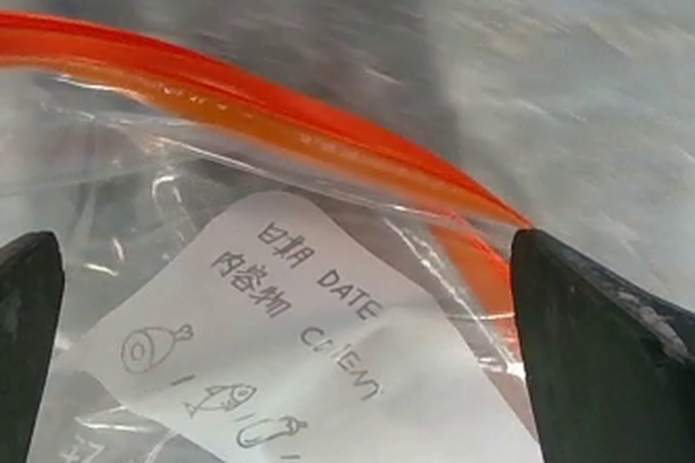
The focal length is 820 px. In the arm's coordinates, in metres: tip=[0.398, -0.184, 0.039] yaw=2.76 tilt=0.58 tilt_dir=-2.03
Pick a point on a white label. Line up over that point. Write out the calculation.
White label: pixel (274, 347)
Spot straight below the gripper: (279, 223)
Gap right in the picture ≈ -0.002 m
Gap up in the picture ≈ -0.025 m
Picture right, in the arm's axes = (cos(yaw), sin(yaw)) = (cos(2.76), sin(2.76)) = (-0.928, 0.372)
Picture up, in the arm's axes = (-sin(yaw), cos(yaw)) = (-0.372, -0.928)
Move = gap right · picture right + gap up · picture up = -0.002 · (-0.928, 0.372) + (-0.025) · (-0.372, -0.928) = (0.011, 0.022) m
New position = tip + move = (0.398, -0.184) + (0.011, 0.022) = (0.409, -0.162) m
Distance to move = √(0.011² + 0.022²) = 0.025 m
Lined up before the move (within 0.02 m)? 0.025 ≥ 0.02, so no
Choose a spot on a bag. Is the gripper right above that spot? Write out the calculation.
Bag: pixel (284, 447)
Spot straight below the gripper: (279, 223)
Gap right in the picture ≈ 0.000 m
Gap up in the picture ≈ -0.046 m
Picture right, in the arm's axes = (cos(yaw), sin(yaw)) = (cos(2.76), sin(2.76)) = (-0.928, 0.372)
Picture up, in the arm's axes = (-sin(yaw), cos(yaw)) = (-0.372, -0.928)
Move = gap right · picture right + gap up · picture up = 0.000 · (-0.928, 0.372) + (-0.046) · (-0.372, -0.928) = (0.017, 0.043) m
New position = tip + move = (0.398, -0.184) + (0.017, 0.043) = (0.415, -0.141) m
Distance to move = √(0.017² + 0.043²) = 0.046 m
Lined up (within 0.02 m)? 0.046 ≥ 0.02, so no
